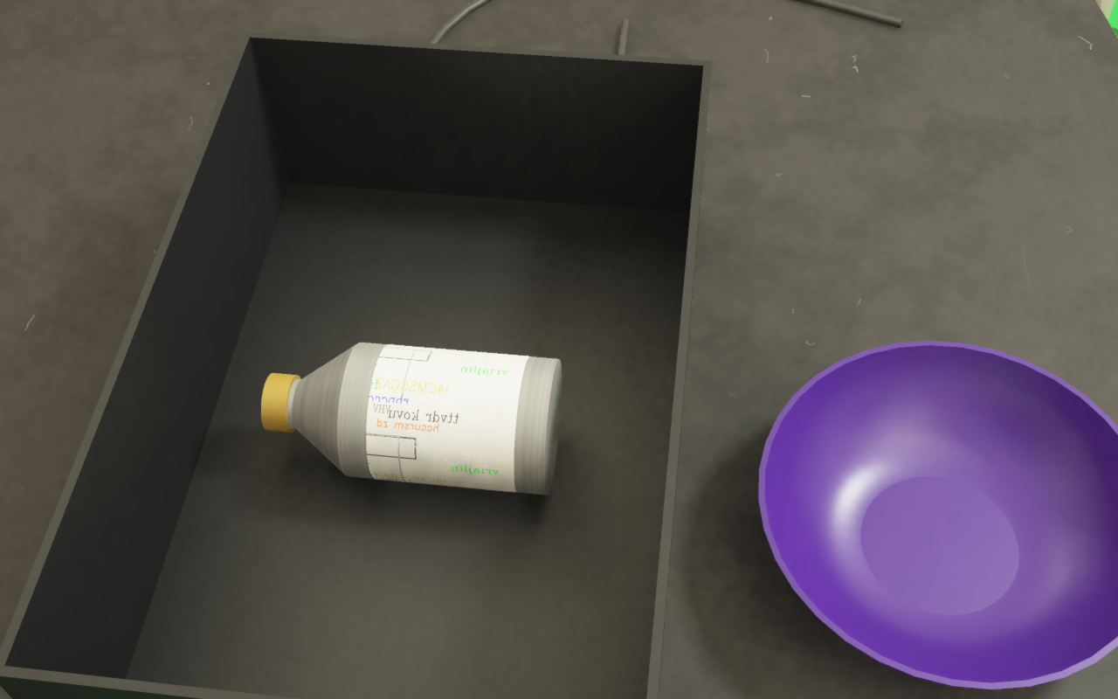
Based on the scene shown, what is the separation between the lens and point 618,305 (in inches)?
30.39

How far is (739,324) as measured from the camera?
2.509 ft

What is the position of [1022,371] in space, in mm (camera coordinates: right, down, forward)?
(238, 11, 686)

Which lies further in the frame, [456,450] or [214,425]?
[214,425]

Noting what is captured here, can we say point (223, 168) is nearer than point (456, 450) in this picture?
No

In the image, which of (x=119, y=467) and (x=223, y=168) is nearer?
(x=119, y=467)

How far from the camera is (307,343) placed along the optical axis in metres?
0.762

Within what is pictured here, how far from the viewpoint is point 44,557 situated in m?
0.553

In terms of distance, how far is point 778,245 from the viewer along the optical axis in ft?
2.622

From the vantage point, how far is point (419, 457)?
0.659 meters

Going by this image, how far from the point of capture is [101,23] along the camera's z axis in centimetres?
93.8

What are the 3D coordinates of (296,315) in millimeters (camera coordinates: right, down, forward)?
(-152, -19, 774)

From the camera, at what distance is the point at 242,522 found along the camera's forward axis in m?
0.694

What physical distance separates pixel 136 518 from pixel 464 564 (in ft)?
0.528

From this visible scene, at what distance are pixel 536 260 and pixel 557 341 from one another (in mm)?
61

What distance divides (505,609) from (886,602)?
18.7 cm

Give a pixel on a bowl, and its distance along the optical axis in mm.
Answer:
(949,513), 684 mm

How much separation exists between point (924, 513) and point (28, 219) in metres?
0.561
